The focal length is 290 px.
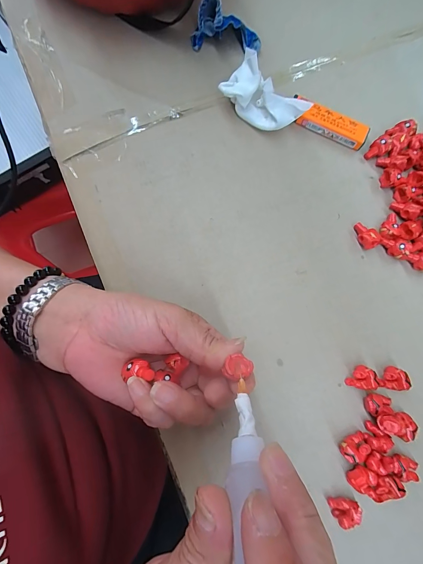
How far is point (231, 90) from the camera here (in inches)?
10.62

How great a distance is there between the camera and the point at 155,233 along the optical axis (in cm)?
27.1

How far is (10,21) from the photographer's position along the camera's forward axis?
326 millimetres

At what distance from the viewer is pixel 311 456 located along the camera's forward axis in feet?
0.765

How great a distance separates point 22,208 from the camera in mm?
551

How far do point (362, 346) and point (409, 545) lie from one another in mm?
149

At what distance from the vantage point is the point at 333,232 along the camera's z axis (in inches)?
10.79

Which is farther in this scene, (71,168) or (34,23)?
(34,23)

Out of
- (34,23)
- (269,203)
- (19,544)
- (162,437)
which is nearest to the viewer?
(19,544)

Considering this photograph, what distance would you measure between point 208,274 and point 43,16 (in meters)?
0.339

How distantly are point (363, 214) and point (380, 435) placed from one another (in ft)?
0.626

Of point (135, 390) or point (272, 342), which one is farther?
point (272, 342)

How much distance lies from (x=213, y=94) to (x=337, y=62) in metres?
0.141

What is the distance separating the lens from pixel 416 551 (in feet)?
0.725

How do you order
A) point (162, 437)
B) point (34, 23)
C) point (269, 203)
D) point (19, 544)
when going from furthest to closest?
point (34, 23), point (269, 203), point (162, 437), point (19, 544)

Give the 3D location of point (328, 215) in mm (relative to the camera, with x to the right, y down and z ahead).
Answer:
(110, -62, 277)

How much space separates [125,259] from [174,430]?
0.509 feet

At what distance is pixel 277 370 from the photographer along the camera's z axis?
9.78 inches

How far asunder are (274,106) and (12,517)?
0.347 meters

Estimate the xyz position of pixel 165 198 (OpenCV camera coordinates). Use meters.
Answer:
(-0.043, -0.078, 0.277)

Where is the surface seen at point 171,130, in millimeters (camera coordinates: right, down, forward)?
(-40, -150, 294)

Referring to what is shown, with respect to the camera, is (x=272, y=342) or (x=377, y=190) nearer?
(x=272, y=342)

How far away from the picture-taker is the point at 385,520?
0.223 m
